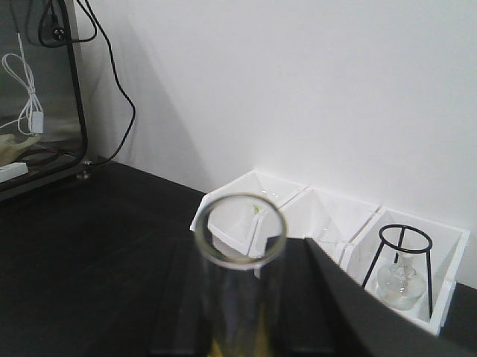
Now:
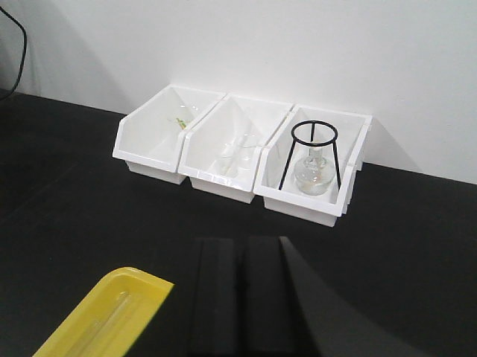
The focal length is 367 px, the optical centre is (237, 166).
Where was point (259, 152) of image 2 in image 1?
[342, 248]
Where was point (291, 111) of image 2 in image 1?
[376, 213]
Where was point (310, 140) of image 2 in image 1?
[399, 246]
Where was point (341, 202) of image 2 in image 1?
[437, 321]
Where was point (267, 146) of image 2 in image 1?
[351, 244]
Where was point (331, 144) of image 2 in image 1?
[424, 253]
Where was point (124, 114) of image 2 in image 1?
[205, 193]
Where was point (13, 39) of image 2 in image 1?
[122, 113]
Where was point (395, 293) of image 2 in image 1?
out of view
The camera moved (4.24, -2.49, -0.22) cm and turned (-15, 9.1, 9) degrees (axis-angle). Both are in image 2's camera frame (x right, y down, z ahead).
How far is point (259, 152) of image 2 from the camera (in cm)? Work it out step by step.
In image 1: (342, 248)
Lens distortion: small
Corrected for the turn = (342, 248) rotated by (15, -9.1, -9) degrees = (283, 138)
Parallax in x = 283 - 259 = 24 px
Pixels from centre = 283 - 237 = 46 px
Depth = (focal length · move right - pixels from centre · move ahead) / parallax = (367 · 4.24 - 46 · (-0.22)) / 24 = (1556.08 - (-10.12)) / 24 = 1566.2 / 24 = 65.3 cm
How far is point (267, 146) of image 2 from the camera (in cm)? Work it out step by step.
In image 1: (351, 244)
Lens distortion: small
Corrected for the turn = (351, 244) rotated by (15, -9.1, -9) degrees = (291, 133)
Parallax in x = 291 - 267 = 24 px
Pixels from centre = 291 - 237 = 54 px
Depth = (focal length · move right - pixels from centre · move ahead) / parallax = (367 · 4.24 - 54 · (-0.22)) / 24 = (1556.08 - (-11.88)) / 24 = 1567.96 / 24 = 65.3 cm
